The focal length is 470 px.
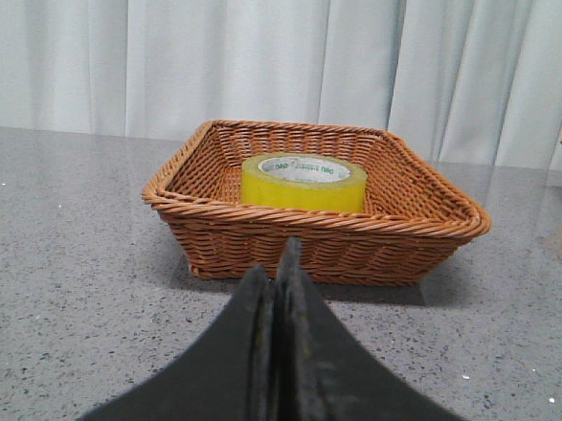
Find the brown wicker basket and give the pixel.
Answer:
(433, 218)

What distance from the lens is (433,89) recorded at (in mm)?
750

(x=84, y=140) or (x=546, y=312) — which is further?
(x=84, y=140)

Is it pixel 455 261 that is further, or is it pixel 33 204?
pixel 33 204

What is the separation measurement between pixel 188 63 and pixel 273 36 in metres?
0.140

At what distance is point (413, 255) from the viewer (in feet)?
1.063

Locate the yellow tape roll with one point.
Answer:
(303, 182)

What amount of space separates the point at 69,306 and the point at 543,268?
0.381 m

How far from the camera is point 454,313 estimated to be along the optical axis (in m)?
0.332

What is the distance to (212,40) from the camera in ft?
2.376

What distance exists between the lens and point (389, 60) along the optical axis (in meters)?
0.740

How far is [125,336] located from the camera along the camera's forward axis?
0.915ft

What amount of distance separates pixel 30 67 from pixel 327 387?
82.0 cm

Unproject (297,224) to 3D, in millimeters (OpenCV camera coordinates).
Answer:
(10, 9, 299)

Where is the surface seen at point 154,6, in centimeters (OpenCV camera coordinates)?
(-19.0, -30.8, 70.2)

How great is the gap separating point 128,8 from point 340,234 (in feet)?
1.889

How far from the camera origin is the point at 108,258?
14.57 inches

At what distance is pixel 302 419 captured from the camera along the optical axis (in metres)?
0.065

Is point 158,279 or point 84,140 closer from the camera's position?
point 158,279
